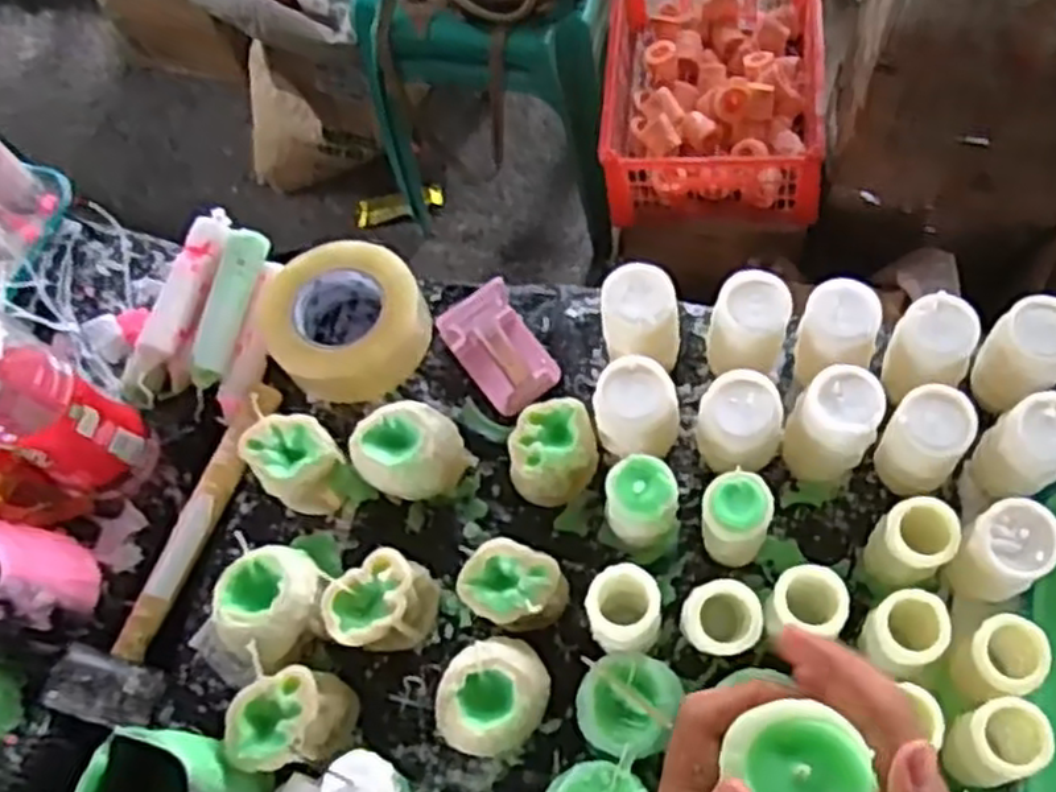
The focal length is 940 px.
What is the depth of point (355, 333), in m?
0.795
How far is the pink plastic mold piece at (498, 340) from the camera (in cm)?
79.1
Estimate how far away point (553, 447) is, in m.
0.728
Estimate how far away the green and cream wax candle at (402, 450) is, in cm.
76.2
